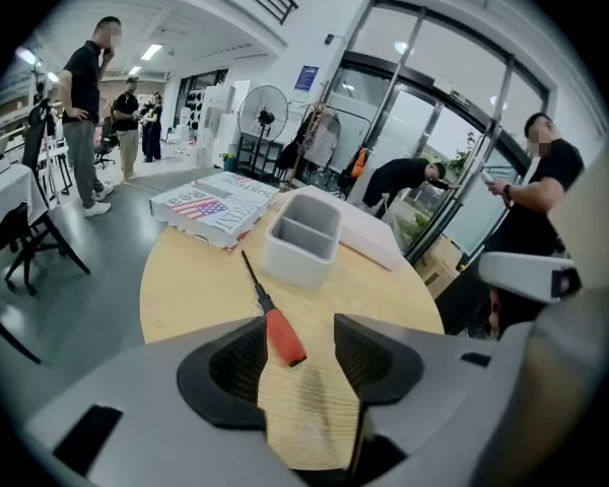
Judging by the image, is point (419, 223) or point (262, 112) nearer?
point (262, 112)

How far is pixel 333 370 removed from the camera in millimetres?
135

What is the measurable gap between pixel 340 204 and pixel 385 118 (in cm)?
252.0

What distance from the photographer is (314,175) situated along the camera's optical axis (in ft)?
9.059

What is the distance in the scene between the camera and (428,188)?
1.941 metres

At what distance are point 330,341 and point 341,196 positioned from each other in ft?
8.021

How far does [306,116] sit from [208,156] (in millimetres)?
2094

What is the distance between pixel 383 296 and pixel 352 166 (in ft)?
7.017

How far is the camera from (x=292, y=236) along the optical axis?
0.243 m

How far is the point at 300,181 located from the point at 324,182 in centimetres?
44.6

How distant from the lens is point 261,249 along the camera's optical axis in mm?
252

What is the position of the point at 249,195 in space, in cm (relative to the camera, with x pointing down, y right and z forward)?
(-10.8, -12.2, 31.9)

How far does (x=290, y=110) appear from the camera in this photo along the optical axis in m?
2.049

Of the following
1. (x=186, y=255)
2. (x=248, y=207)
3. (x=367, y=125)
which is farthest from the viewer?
(x=367, y=125)

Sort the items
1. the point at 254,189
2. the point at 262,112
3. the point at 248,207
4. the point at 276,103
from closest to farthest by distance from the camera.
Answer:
the point at 248,207 < the point at 254,189 < the point at 262,112 < the point at 276,103

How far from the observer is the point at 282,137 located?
2.305 metres

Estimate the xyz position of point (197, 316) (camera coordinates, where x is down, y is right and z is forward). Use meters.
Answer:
(0.077, -0.113, 0.132)

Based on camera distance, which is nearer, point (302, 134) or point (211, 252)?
point (211, 252)

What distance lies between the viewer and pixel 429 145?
1691 mm

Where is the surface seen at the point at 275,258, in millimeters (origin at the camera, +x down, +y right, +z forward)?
(19, -38, 196)

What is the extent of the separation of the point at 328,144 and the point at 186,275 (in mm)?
2476

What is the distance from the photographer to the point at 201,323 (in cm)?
12.8

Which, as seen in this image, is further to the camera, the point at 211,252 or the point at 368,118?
the point at 368,118
